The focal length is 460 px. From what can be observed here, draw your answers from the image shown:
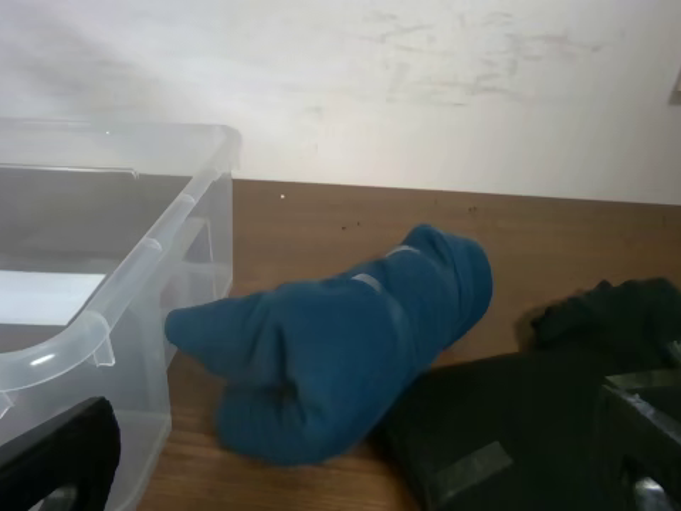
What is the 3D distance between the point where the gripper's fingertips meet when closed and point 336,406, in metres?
0.114

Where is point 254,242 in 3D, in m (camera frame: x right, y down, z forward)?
(-0.092, -0.015, 0.494)

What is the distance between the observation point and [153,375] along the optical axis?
0.807 feet

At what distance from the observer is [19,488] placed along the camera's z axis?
0.068 m

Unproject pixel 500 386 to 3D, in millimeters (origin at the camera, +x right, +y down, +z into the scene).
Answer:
(92, 76, 266)

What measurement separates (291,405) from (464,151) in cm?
47.1

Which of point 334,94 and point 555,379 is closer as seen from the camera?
point 555,379

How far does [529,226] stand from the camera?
0.542 metres

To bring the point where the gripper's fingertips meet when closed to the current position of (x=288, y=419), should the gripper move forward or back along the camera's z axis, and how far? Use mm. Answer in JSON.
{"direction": "forward", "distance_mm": 120}

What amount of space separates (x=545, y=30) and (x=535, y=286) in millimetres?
298

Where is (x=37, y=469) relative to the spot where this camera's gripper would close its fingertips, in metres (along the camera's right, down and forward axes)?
(-0.047, -0.001, -0.024)

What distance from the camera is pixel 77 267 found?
0.433 meters

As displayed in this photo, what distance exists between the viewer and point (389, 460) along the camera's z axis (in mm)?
274

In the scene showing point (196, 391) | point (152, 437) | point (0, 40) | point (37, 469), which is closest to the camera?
point (37, 469)

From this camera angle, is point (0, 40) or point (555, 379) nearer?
point (555, 379)

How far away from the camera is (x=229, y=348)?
230 millimetres

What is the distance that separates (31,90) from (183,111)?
8.08 inches

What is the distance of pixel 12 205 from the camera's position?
1.383 feet

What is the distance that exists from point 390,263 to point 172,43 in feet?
1.468

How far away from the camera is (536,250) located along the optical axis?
494mm

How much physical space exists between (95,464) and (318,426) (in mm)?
128

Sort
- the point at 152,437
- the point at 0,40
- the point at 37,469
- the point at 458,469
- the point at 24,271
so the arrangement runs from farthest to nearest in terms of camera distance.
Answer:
the point at 0,40 > the point at 24,271 > the point at 152,437 > the point at 458,469 > the point at 37,469

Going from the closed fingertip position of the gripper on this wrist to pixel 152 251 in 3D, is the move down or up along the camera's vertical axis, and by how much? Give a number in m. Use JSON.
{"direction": "up", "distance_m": 0.036}

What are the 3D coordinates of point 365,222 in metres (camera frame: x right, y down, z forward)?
(0.029, -0.039, 0.540)

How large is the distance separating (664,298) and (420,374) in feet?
0.625

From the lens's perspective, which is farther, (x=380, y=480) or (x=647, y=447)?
(x=380, y=480)

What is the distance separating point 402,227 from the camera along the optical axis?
52.9cm
